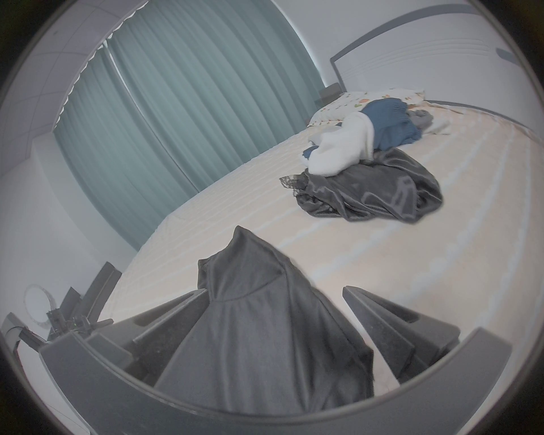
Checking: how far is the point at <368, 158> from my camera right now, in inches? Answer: 8.9
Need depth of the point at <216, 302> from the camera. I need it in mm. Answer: 201
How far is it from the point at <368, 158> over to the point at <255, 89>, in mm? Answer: 1416
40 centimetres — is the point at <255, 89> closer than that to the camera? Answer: No.
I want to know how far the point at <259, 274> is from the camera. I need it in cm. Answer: 20.6
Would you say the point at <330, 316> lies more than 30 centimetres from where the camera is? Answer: No.
